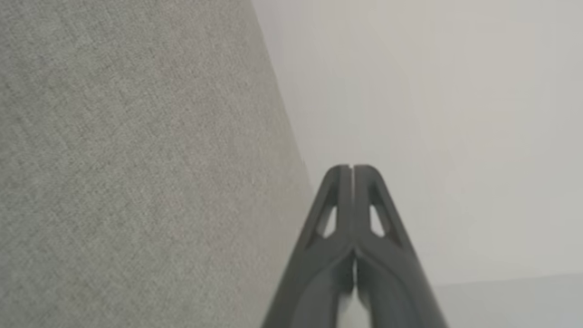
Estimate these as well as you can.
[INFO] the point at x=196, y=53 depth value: 27.8 centimeters
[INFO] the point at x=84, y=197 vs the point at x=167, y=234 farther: the point at x=167, y=234
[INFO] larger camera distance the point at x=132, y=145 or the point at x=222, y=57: the point at x=222, y=57
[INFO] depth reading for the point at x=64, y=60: 19.0 centimeters
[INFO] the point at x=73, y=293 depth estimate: 19.2 centimeters
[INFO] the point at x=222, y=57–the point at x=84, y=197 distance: 14.4 centimeters
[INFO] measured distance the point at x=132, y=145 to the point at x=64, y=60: 4.9 centimeters
